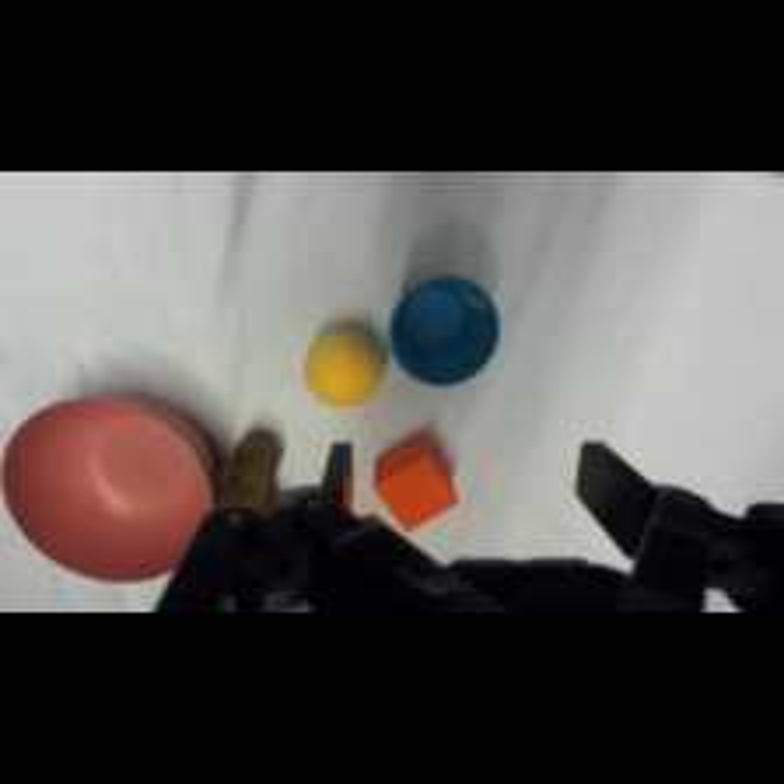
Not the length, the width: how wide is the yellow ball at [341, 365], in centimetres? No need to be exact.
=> 6
